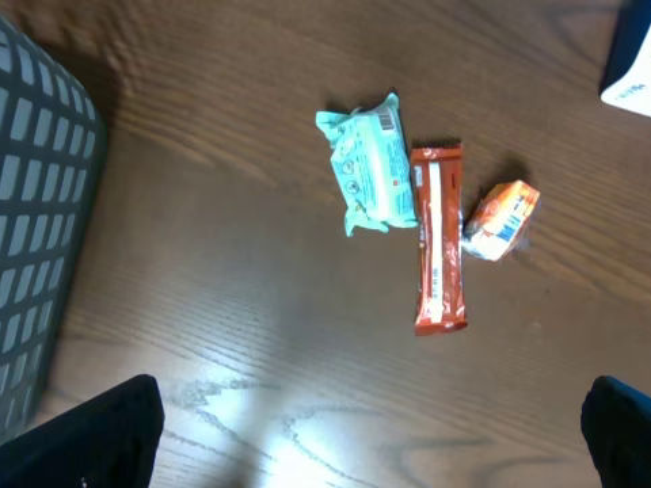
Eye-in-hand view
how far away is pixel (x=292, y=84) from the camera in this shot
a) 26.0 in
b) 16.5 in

b

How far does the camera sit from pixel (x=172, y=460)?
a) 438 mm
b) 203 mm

a

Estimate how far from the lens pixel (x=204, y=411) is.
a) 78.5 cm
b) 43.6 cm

b

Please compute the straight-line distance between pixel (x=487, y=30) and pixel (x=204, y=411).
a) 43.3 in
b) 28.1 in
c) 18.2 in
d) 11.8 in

c

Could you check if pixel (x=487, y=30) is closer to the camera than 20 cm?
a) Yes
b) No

b

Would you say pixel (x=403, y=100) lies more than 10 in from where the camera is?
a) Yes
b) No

a

